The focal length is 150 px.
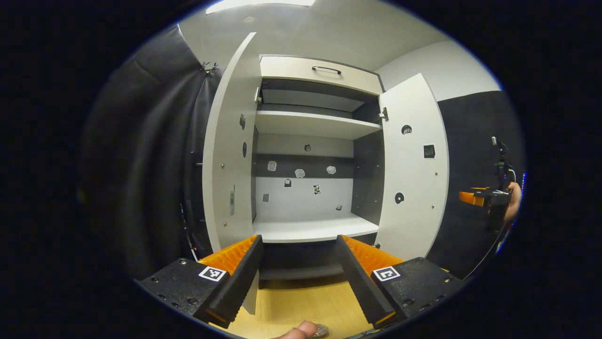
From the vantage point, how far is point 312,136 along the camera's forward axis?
0.698m

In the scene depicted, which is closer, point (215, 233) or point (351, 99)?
point (215, 233)

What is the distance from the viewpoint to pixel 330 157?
0.711m

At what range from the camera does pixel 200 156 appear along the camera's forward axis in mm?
675

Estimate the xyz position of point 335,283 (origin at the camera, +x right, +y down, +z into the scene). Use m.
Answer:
(0.155, 0.569, 0.481)

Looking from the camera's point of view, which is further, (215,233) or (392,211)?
(392,211)

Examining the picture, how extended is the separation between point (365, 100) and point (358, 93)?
71 mm

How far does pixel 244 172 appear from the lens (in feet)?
1.064

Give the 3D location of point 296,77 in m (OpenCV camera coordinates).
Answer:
(-0.013, -0.371, 0.427)

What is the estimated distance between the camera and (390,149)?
0.447 m

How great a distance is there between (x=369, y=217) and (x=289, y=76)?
68.8 cm

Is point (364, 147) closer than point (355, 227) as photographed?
No

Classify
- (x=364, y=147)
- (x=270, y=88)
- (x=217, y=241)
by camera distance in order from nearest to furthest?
(x=217, y=241)
(x=270, y=88)
(x=364, y=147)

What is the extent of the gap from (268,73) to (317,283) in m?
0.976

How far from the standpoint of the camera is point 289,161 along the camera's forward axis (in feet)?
2.203

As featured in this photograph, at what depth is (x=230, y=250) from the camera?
0.105m

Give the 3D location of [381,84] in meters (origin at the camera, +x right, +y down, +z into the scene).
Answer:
(0.356, -0.436, 0.480)

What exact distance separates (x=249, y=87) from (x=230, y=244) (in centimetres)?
35.9

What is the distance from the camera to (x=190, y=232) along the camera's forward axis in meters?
0.615

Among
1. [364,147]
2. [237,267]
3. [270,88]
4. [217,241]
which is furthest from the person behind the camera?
[364,147]

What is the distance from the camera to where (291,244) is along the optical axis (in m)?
0.650

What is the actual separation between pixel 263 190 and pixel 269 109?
438 mm

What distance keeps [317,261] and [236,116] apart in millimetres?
631
